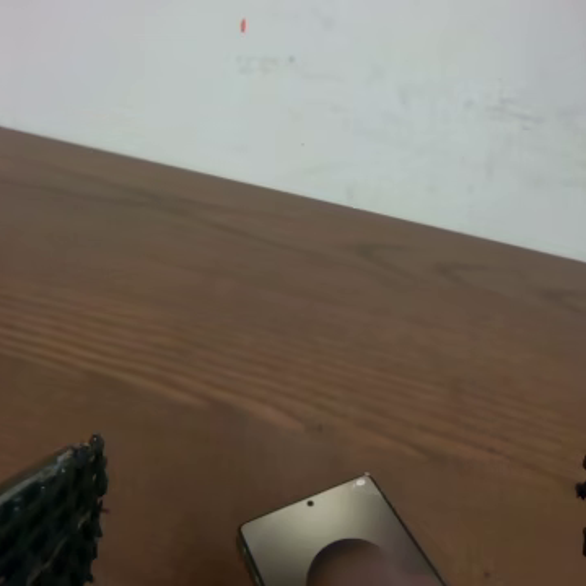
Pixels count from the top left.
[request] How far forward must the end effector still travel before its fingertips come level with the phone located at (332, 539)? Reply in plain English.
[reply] About 10.5 centimeters along the axis.
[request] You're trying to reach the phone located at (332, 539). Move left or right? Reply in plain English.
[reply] Should be left.
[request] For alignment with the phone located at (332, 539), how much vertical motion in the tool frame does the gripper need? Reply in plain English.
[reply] It's 14.5 centimeters down.
